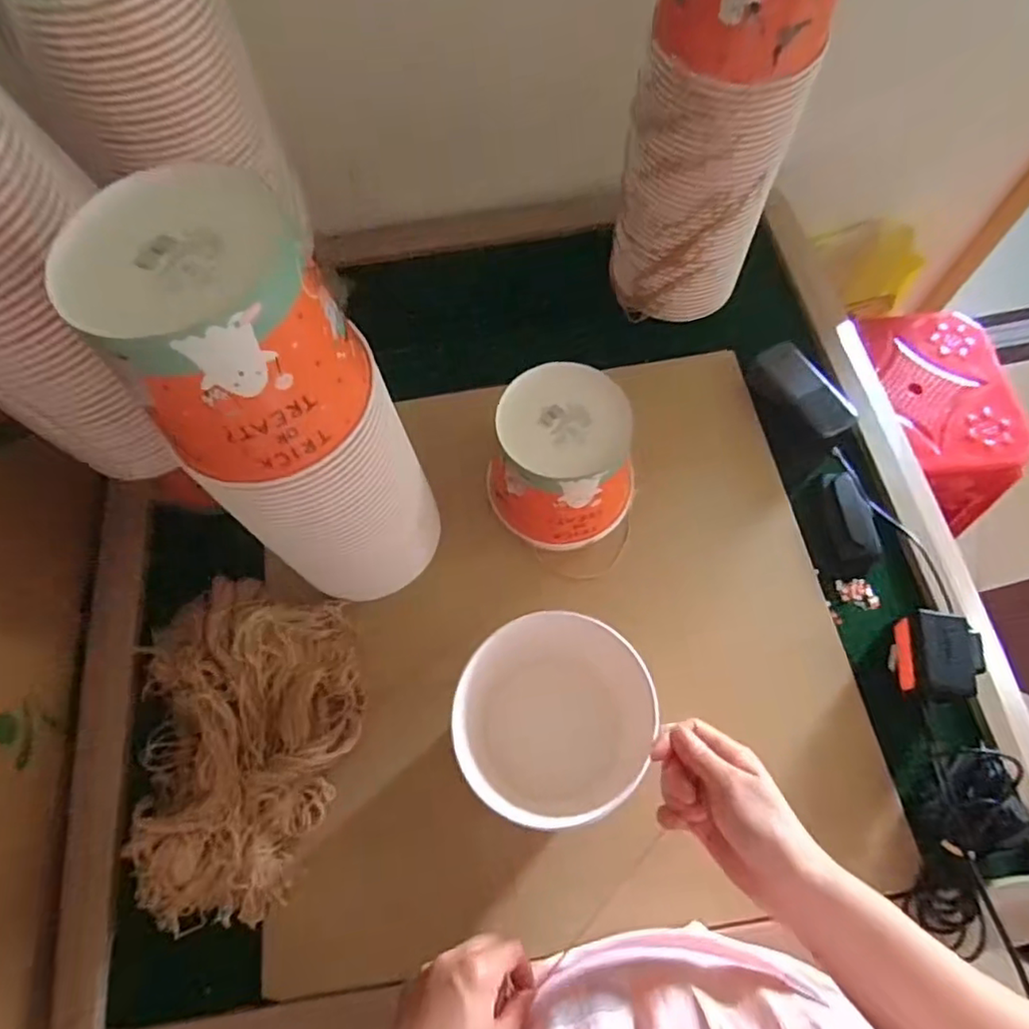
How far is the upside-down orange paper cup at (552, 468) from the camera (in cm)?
64.1
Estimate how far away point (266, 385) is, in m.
0.44
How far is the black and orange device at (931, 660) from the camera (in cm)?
59.0
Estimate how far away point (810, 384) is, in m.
0.71
